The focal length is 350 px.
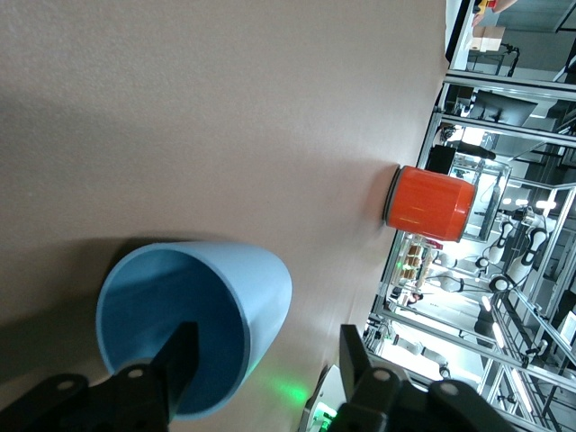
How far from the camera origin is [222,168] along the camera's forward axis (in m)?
0.224

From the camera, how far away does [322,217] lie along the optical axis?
0.458 metres

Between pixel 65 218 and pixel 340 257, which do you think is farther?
pixel 340 257

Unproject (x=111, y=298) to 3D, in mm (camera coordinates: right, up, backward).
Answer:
(-84, -37, -163)

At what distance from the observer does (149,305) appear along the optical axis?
0.599 ft

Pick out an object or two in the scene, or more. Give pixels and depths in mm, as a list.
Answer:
- cup (256, 288): 165 mm

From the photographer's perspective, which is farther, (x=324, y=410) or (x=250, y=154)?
(x=324, y=410)

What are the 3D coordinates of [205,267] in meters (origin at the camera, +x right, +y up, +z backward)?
(-0.053, -0.030, -0.216)

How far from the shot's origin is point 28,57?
0.363ft

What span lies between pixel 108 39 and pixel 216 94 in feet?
0.233

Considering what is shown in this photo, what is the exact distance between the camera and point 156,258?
179 mm

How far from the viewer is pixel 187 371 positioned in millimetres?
145

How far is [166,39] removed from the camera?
0.155 meters

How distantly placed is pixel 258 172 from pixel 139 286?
0.419 feet

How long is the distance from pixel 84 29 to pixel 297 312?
415mm

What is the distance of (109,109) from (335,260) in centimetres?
49.4

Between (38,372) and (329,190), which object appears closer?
(38,372)

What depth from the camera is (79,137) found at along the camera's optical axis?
0.436 feet
